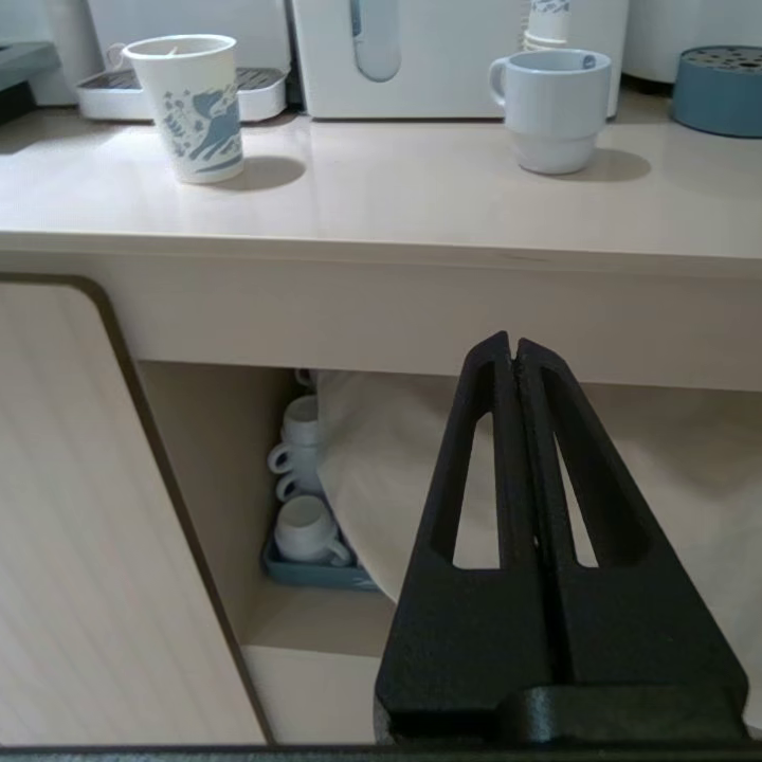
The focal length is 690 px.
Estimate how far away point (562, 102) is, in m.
0.48
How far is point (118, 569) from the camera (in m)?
0.67
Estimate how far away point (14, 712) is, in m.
0.90
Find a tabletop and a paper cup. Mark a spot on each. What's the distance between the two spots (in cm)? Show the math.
Tabletop: pixel (453, 202), depth ≈ 48.2 cm
Paper cup: pixel (192, 105), depth ≈ 47.7 cm
Gap in the image plane ≈ 19.3 cm
Depth gap = 48.2 − 47.7 = 0.5 cm
Straight-line distance = √(gap in the image plane² + depth gap²) = √(19.3² + 0.5²) = 19.3 cm
